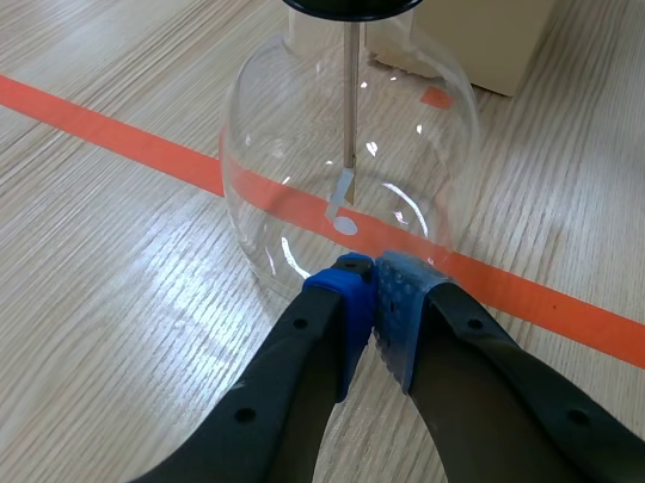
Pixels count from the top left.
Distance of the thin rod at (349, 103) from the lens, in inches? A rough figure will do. 5 inches
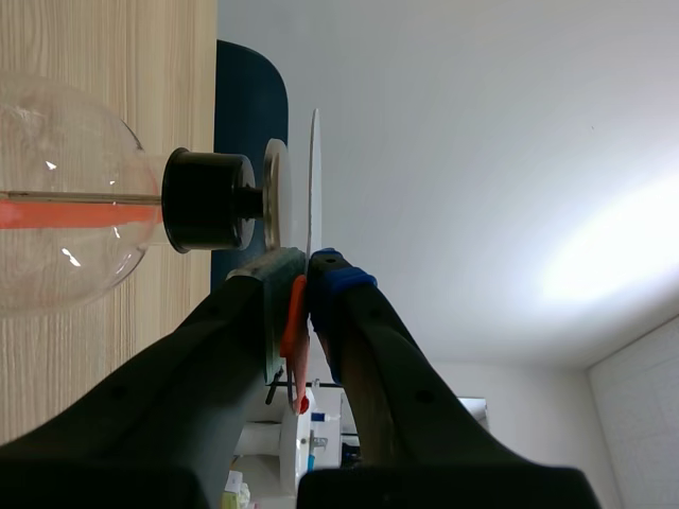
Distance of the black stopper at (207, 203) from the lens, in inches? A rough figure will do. 6 inches
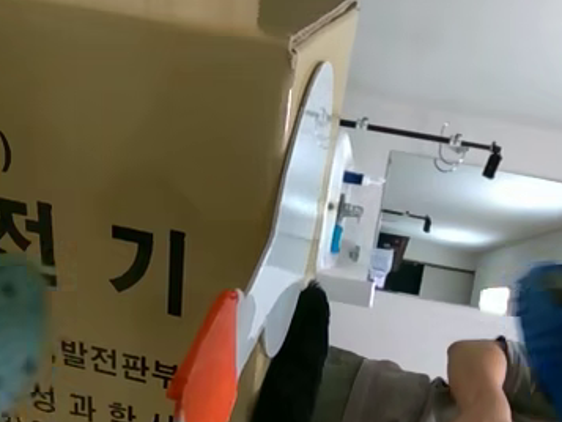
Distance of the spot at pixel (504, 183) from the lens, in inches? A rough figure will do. 97 inches
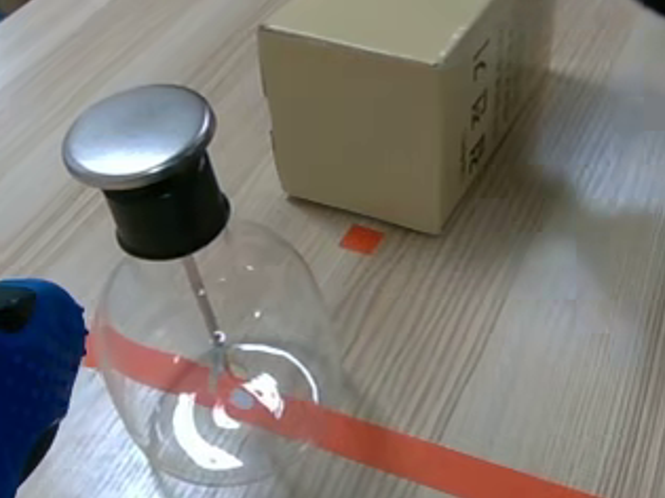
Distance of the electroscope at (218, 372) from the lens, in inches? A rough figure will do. 12 inches
